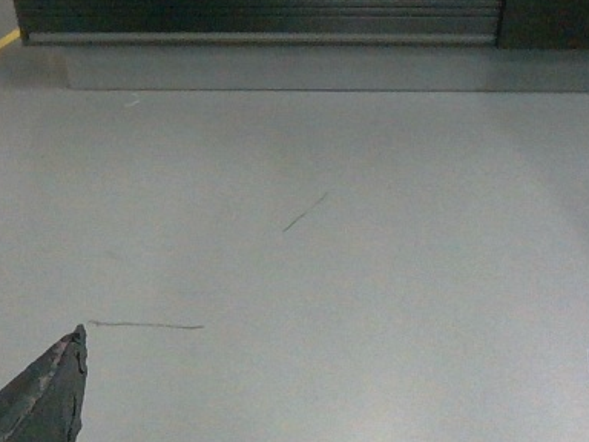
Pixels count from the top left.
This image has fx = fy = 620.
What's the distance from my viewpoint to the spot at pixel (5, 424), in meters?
0.077 m
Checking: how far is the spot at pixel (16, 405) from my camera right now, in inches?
3.2 in
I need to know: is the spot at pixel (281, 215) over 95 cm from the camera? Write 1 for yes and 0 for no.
1
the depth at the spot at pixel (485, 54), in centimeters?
171.4 cm
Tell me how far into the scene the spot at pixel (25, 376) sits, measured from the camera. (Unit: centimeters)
8.6 cm
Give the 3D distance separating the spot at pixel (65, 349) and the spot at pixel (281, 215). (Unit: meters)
1.128 m
